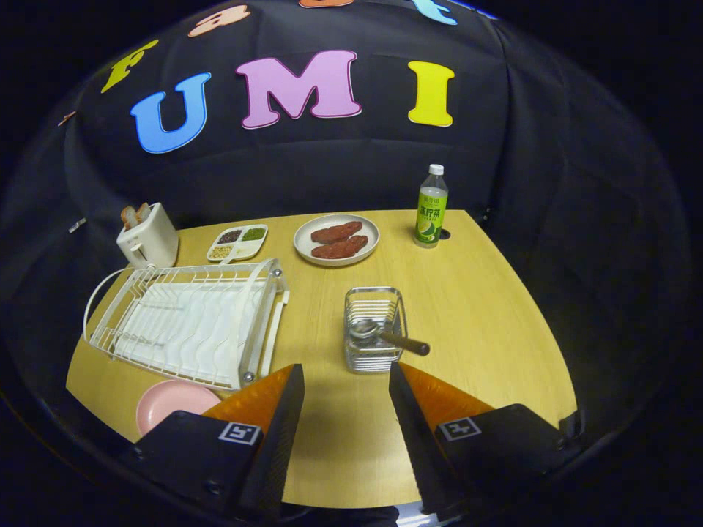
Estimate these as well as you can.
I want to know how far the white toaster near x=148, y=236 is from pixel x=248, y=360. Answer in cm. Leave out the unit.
46.0

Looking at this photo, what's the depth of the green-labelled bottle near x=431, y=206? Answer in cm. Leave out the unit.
48.6

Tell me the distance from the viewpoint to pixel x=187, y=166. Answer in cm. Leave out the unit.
59.6

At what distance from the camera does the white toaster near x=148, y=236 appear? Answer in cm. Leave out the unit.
42.6

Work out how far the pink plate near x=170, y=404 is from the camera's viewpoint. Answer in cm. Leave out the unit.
22.4

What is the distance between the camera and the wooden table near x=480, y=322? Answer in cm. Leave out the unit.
37.1

